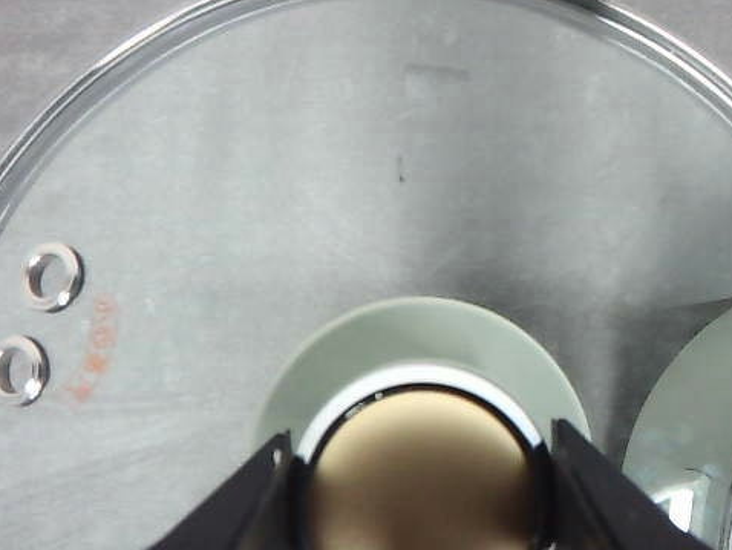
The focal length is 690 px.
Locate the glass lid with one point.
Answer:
[382, 218]

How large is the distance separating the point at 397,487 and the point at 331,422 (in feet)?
0.049

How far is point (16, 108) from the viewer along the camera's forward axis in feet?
1.396

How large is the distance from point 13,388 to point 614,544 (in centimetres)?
22.7

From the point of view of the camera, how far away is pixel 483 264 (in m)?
0.368

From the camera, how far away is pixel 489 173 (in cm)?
36.3

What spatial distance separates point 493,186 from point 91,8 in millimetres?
262

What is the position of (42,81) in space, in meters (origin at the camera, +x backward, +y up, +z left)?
(-0.426, 0.112, 0.187)

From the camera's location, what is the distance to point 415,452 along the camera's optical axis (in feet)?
0.370

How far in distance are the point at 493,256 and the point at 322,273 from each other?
9.2cm

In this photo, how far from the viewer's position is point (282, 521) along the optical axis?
0.110m

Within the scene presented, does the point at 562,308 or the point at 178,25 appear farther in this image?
the point at 562,308

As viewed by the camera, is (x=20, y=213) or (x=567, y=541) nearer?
(x=567, y=541)

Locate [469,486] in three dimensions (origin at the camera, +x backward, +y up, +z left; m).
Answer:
(-0.111, -0.034, -0.017)

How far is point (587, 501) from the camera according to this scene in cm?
9.6

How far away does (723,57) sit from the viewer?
1.260 ft

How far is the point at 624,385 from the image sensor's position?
1.111 ft

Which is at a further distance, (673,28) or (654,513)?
(673,28)
